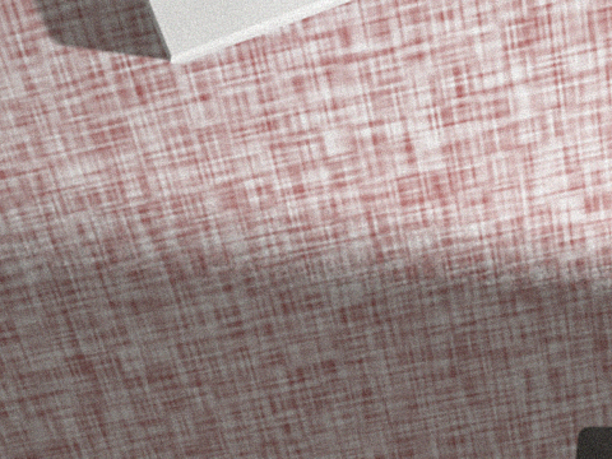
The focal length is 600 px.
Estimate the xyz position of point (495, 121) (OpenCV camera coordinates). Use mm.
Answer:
(50, -28, 157)

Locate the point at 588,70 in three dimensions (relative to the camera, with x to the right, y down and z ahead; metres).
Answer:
(0.072, -0.041, 0.152)

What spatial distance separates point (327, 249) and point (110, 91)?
2.77 inches

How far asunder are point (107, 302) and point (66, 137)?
47mm

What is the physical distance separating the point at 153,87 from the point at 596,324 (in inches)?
5.49

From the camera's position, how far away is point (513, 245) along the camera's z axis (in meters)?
0.166

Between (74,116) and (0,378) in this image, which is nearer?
(74,116)

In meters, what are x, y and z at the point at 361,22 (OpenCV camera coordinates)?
(0.014, -0.052, 0.151)

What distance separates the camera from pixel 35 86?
158 mm

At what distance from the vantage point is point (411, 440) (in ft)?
0.602

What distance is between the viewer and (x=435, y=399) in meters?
0.180

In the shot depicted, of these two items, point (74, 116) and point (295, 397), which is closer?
point (74, 116)

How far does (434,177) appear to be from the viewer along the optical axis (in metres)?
0.161

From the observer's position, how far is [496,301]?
0.559 ft

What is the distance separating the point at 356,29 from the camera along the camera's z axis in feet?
0.497

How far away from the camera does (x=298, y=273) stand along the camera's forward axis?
0.170 metres

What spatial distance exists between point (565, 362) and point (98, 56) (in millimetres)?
155

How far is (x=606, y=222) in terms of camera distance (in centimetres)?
16.3
